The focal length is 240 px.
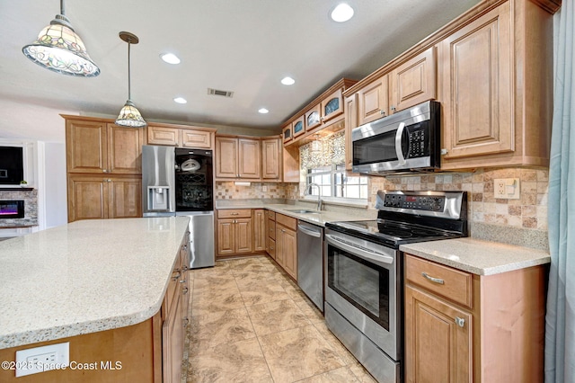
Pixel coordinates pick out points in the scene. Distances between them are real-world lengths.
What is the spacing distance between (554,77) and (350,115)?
1319mm

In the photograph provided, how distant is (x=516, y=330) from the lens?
1138 mm

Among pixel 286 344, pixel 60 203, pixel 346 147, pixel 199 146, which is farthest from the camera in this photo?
pixel 60 203

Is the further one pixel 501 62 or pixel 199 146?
pixel 199 146

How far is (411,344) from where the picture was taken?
1.35 metres

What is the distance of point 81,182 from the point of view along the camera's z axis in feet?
11.0

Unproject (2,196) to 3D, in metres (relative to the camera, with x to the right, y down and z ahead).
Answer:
(-6.56, 0.11, 5.61)

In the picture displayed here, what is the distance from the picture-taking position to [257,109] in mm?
3637

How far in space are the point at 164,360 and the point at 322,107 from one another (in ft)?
8.71

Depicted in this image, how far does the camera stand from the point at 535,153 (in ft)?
3.89

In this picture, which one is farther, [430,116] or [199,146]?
[199,146]

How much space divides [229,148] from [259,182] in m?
0.82

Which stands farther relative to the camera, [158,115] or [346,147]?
[158,115]

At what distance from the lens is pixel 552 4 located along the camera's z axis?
1.21 meters

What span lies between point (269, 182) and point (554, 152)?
157 inches

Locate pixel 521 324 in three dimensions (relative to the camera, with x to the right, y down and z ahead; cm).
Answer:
(111, 63, 115)

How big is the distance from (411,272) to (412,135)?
878 millimetres

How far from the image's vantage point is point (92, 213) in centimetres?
337

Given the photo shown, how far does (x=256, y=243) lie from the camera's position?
4.21 meters

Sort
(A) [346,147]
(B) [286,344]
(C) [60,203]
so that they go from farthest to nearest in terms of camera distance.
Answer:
(C) [60,203]
(A) [346,147]
(B) [286,344]

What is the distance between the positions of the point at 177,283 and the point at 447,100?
188cm

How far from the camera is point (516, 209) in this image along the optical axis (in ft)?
4.53

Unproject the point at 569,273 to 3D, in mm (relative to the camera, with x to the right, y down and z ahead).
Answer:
(1253, 366, 1084)
